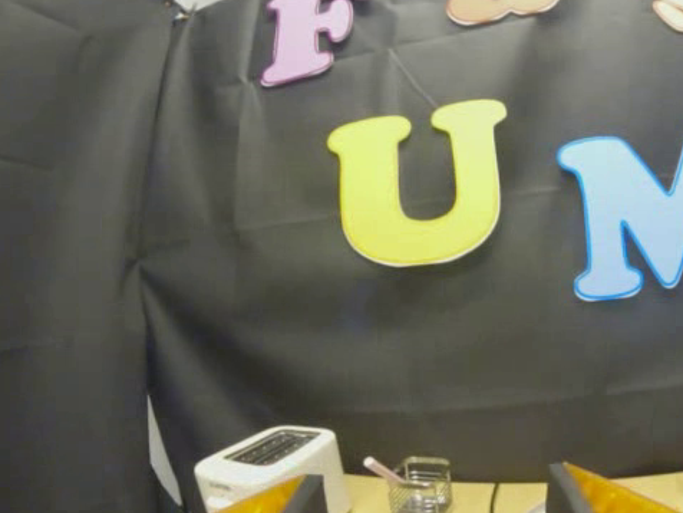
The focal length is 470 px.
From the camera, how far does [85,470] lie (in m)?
0.746

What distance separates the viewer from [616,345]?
2.140ft

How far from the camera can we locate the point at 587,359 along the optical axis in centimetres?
67.2

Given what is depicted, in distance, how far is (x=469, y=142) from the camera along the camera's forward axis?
2.606 ft

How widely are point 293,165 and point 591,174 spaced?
0.588 meters

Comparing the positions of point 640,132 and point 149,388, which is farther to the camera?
point 149,388

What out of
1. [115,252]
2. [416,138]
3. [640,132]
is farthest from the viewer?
[115,252]

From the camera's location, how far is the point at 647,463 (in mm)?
593

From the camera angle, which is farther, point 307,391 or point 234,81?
point 234,81

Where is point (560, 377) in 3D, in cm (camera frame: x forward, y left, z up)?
(68.9, -36.6, -23.4)

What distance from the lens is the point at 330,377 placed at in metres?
0.855

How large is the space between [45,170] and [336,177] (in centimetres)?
67.1

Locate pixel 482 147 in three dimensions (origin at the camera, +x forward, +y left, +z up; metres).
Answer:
(0.783, -0.250, 0.228)

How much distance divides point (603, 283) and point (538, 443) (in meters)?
0.342

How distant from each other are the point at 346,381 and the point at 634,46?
0.953 meters

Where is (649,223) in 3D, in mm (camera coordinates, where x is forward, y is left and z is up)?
(645, -512, 70)

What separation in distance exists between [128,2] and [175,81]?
1.301 feet

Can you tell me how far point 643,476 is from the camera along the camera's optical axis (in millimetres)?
591

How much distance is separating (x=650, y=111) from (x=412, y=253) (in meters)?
0.545

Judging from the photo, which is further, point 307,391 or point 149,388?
point 149,388

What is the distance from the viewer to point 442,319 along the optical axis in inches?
30.82

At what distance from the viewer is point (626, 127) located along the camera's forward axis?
0.680 meters

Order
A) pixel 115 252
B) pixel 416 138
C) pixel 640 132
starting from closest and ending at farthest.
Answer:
pixel 640 132 < pixel 416 138 < pixel 115 252
